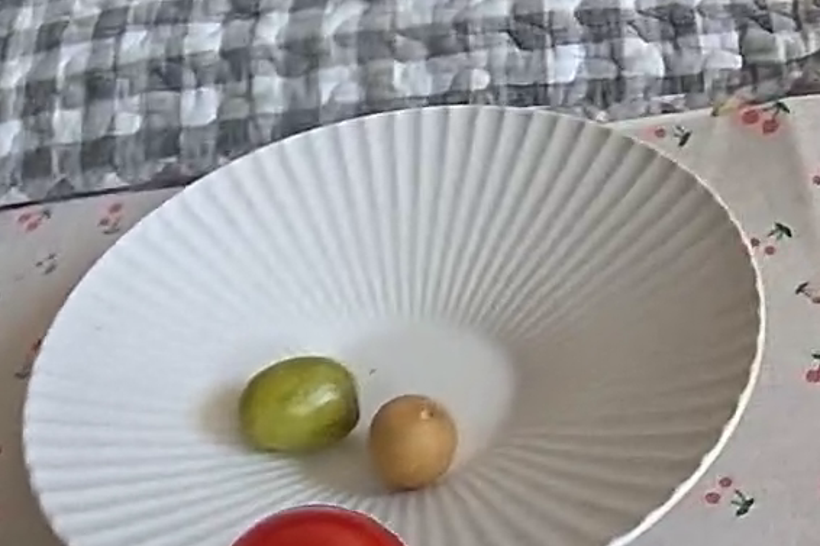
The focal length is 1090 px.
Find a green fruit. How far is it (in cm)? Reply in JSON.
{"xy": [297, 401], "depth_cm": 30.7}
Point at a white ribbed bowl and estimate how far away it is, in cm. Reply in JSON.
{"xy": [630, 257], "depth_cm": 31.6}
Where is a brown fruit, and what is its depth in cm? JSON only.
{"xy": [413, 441], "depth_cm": 28.8}
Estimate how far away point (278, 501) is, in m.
0.298
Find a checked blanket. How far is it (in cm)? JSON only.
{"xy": [65, 25], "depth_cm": 48.1}
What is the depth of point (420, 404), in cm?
29.2
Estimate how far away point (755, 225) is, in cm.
34.6
